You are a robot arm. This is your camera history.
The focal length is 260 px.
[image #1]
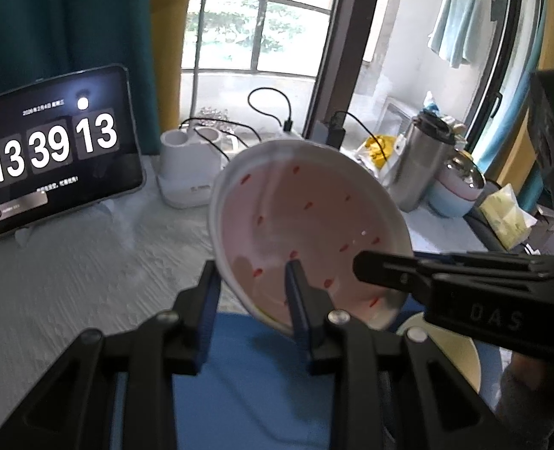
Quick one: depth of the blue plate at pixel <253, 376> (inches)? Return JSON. {"result_in": 7.8}
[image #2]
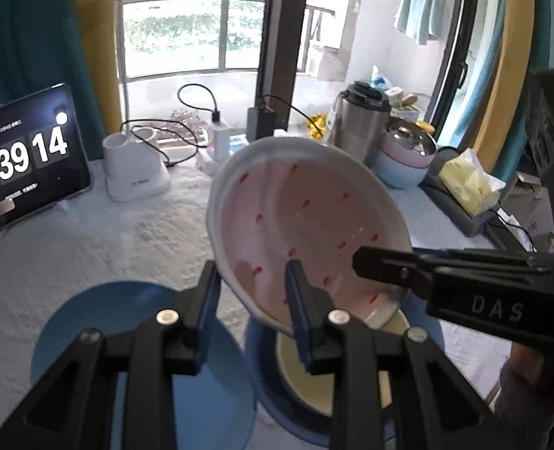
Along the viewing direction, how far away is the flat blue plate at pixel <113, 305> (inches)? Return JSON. {"result_in": 8.1}
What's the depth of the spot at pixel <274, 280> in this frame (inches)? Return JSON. {"result_in": 6.4}
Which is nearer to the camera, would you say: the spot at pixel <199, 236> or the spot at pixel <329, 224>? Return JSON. {"result": "spot at pixel <329, 224>"}
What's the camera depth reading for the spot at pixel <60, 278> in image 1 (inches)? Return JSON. {"result_in": 8.3}
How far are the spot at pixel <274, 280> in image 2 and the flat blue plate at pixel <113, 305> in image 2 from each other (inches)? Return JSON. {"result_in": 6.4}
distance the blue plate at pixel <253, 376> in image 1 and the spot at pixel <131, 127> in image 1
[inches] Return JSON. {"result_in": 12.8}
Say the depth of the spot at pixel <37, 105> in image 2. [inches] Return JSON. {"result_in": 9.2}
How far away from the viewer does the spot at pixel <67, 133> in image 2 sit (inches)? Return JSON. {"result_in": 11.2}
